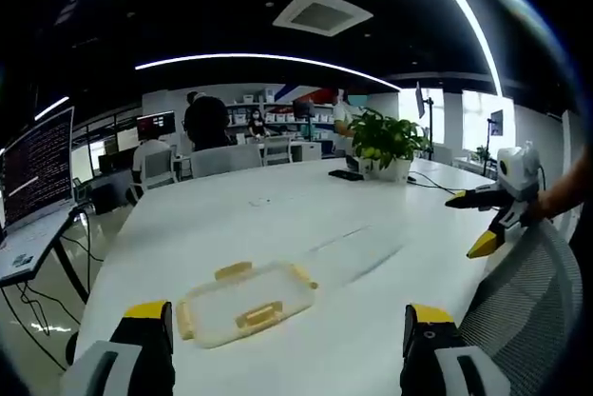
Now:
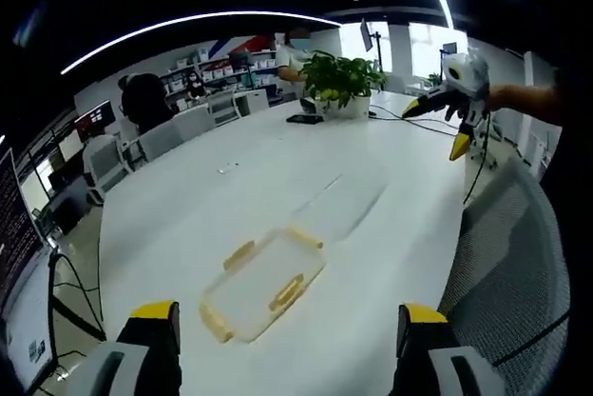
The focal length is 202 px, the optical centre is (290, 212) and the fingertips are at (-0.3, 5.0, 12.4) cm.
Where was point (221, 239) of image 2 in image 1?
[226, 256]
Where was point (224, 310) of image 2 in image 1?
[200, 314]
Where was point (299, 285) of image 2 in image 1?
[276, 313]
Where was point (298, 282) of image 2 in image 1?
[275, 309]
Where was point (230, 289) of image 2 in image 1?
[215, 299]
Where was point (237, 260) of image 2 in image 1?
[229, 275]
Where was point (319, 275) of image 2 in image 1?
[304, 312]
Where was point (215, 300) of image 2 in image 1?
[196, 304]
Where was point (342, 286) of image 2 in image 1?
[322, 328]
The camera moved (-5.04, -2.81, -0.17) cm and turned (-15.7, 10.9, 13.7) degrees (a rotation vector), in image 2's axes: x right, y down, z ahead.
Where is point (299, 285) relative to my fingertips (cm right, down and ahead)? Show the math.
Same point in image 1: (276, 313)
Lens distortion: small
Without the rotation = (276, 313) rotated by (15.7, -10.9, -13.7) degrees = (256, 257)
Shift in x = 256 − 299 = -43 px
Pixels from centre = 256 − 290 = -34 px
Depth = (focal length × move right − pixels from centre × move ahead) / shift = (202 × (-5.04) − (-34) × (-0.17)) / (-43) = (-1018.08 − 5.78) / (-43) = -1023.86 / (-43) = 23.8 cm
Right of the camera ≈ 1.1 cm
Down from the camera ≈ 8.9 cm
Offset = (right, down, depth) − fingertips = (1.1, 8.9, 23.8) − (-0.3, 5.0, 12.4) = (1.4, 3.9, 11.4) cm
Would the fingertips close on that exact spot? no
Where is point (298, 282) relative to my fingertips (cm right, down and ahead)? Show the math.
Same point in image 1: (275, 309)
Lens distortion: small
Without the rotation = (275, 309) rotated by (15.7, -10.9, -13.7) degrees = (254, 254)
Shift in x = 254 − 298 = -44 px
Pixels from centre = 254 − 290 = -36 px
Depth = (focal length × move right − pixels from centre × move ahead) / shift = (202 × (-5.04) − (-36) × (-0.17)) / (-44) = (-1018.08 − 6.12) / (-44) = -1024.2 / (-44) = 23.3 cm
Right of the camera ≈ 1.0 cm
Down from the camera ≈ 8.4 cm
Offset = (right, down, depth) − fingertips = (1.0, 8.4, 23.3) − (-0.3, 5.0, 12.4) = (1.3, 3.4, 10.9) cm
Would the fingertips close on that exact spot? no
